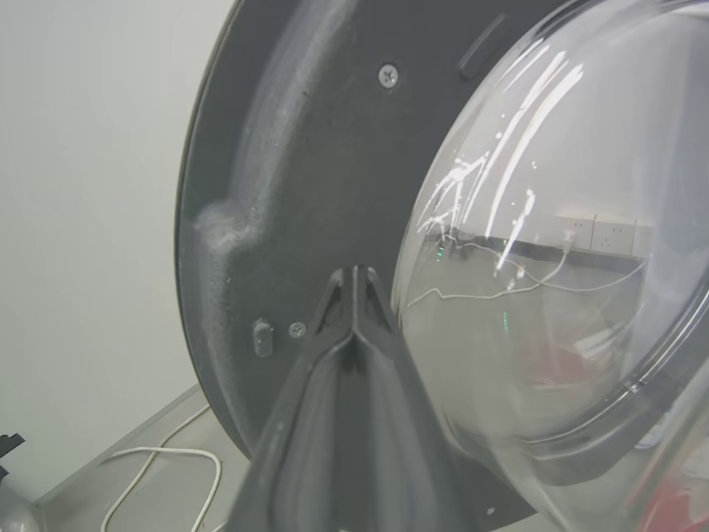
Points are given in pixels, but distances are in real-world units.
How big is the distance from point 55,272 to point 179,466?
529 millimetres

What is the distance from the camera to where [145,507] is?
784 mm

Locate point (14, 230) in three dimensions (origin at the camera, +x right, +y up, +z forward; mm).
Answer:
(-549, 58, 570)

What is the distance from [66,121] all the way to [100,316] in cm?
35.8

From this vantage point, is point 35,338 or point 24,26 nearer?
point 24,26

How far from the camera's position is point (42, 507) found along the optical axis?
76.9 cm

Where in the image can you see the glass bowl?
[577, 222]

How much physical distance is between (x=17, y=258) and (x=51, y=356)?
0.20 metres

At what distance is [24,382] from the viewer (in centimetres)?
65.5

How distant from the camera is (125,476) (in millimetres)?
866

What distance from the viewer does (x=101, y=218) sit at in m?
0.64

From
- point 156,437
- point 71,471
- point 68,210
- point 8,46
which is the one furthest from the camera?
point 156,437

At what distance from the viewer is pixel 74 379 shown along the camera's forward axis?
710 millimetres

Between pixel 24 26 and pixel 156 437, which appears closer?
pixel 24 26

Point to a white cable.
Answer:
(159, 450)

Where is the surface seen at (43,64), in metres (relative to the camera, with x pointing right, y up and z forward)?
(-0.467, 0.301, 0.517)

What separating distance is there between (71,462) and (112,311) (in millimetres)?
362

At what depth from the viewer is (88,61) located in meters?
0.55

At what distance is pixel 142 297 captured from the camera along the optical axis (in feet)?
2.40
